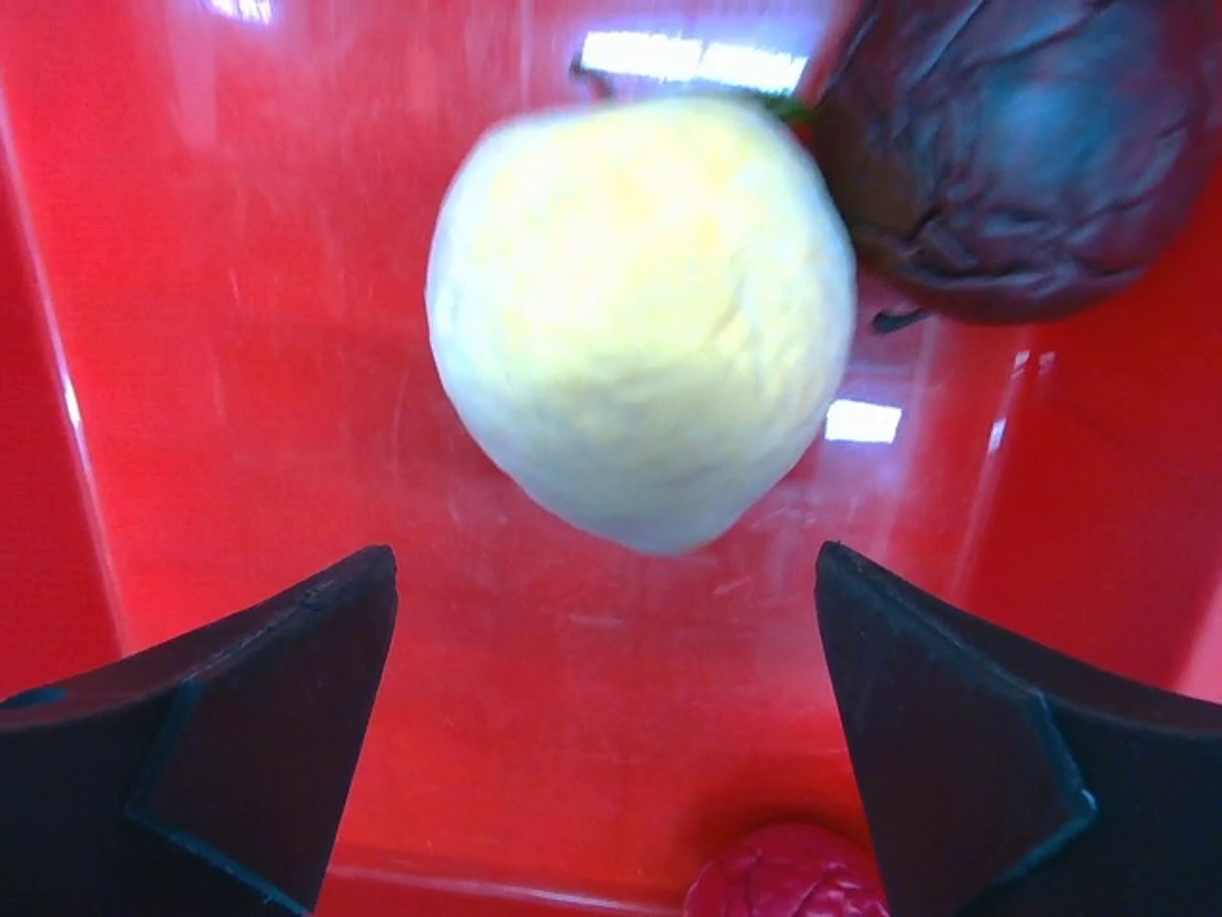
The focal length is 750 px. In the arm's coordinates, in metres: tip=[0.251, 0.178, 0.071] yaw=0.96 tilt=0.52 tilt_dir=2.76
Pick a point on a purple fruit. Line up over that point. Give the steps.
Purple fruit: pixel (1016, 151)
Spot straight below the gripper: (633, 469)
Error right in the image ≈ 0.062 m
Error up in the image ≈ 0.076 m
Image right, in the arm's axes = (cos(yaw), sin(yaw)) = (cos(0.96), sin(0.96)) = (0.574, 0.819)
Image up, in the arm's axes = (-sin(yaw), cos(yaw)) = (-0.819, 0.574)
Move = error right × image right + error up × image up = 0.062 × (0.574, 0.819) + 0.076 × (-0.819, 0.574) = (-0.027, 0.094) m
Target = tip + move = (0.251, 0.178) + (-0.027, 0.094) = (0.224, 0.272) m
Length of the move = √((-0.027)² + 0.094²) = 0.098 m
Already lined up (within 0.02 m)? 0.098 ≥ 0.02, so no
